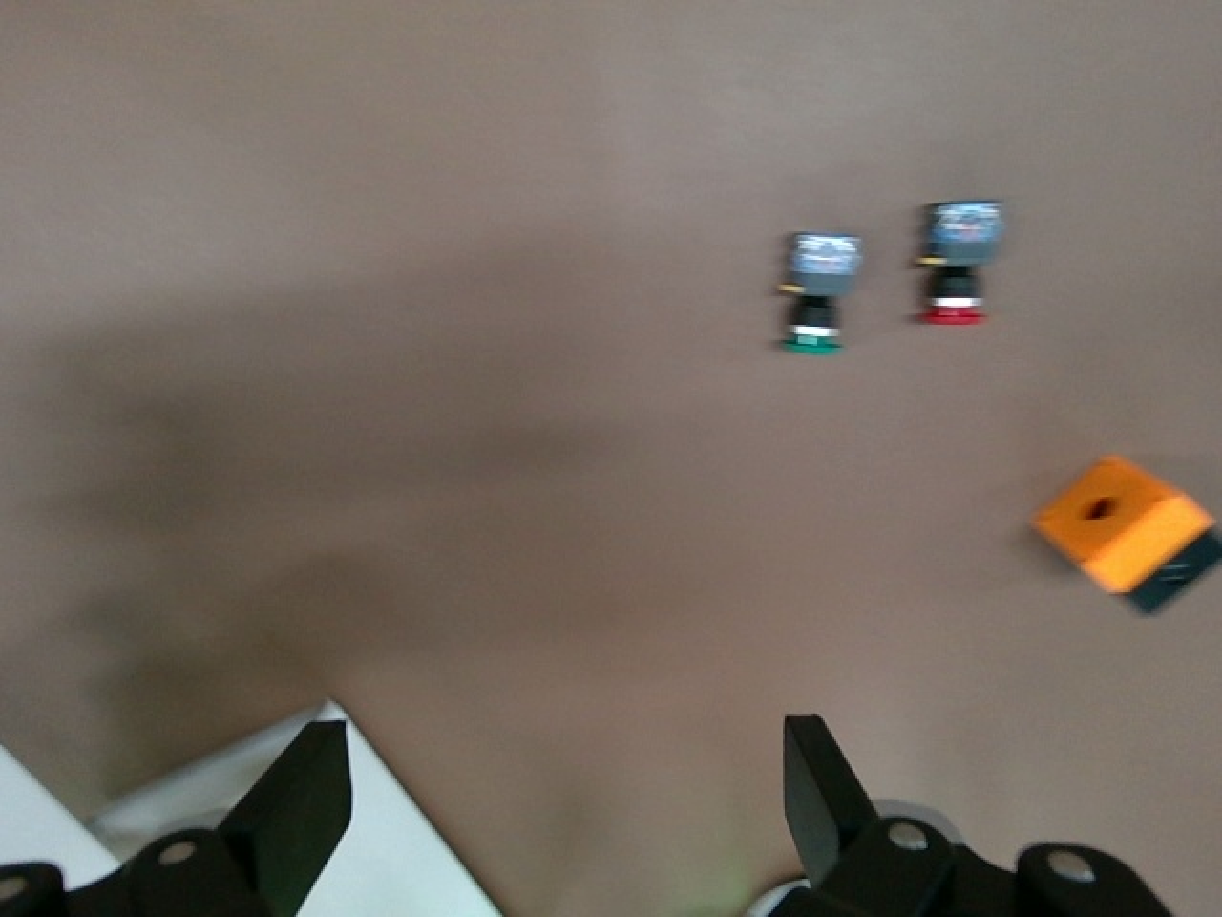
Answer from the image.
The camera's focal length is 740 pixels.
(1) teleop here, will the orange block fit between the pads at 11 cm open? Return a boolean.
Solution: true
(2) Looking at this photo, what's the depth of the orange block? In cm, please. Reply in plain English.
Solution: Roughly 48.6 cm from the viewpoint.
